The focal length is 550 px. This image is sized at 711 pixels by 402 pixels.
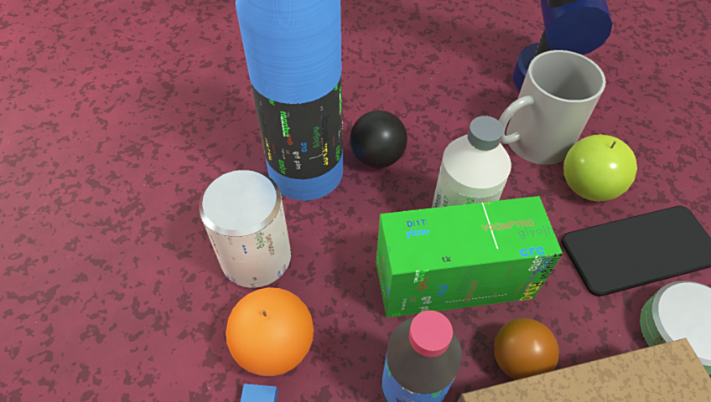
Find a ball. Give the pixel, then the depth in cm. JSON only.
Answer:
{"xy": [378, 139], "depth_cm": 60.6}

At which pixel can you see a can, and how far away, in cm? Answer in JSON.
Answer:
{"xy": [246, 227], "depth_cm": 47.9}

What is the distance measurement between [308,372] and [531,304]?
234mm

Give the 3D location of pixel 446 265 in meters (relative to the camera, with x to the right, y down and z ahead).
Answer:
(0.079, 0.056, 0.477)

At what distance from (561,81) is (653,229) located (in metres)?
0.20

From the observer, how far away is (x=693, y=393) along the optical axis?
0.44m

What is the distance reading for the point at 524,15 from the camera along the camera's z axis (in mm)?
826

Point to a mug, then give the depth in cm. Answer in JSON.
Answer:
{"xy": [547, 114], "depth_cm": 60.0}

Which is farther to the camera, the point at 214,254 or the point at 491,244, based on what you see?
the point at 214,254

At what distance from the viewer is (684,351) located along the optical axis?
18.01 inches

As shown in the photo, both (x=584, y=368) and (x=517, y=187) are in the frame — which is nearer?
(x=584, y=368)

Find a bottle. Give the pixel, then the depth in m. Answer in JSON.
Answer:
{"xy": [421, 359], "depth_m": 0.400}

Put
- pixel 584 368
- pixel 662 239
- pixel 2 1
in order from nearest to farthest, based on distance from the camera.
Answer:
pixel 584 368, pixel 662 239, pixel 2 1

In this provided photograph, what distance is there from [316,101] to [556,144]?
295 mm

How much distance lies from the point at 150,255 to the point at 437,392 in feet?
1.11

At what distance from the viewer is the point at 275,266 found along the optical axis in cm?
54.6

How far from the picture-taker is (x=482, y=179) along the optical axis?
507mm

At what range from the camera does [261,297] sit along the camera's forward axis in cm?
48.6

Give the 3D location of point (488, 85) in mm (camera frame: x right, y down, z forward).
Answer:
(179, -156, 740)

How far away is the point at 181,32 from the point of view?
0.80 meters

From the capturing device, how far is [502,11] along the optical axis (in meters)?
0.83
